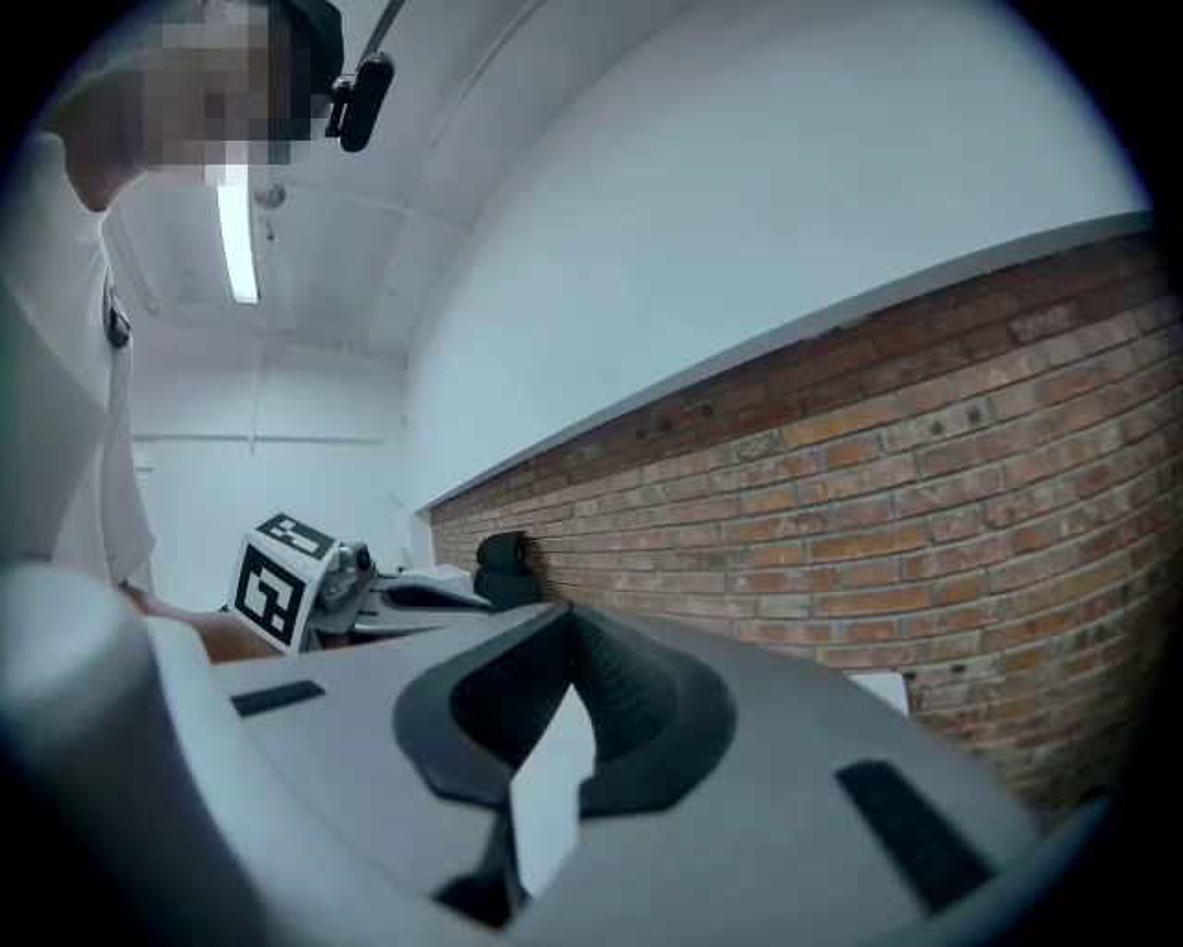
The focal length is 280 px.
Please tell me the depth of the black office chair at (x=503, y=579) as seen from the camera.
approximately 103.1 cm
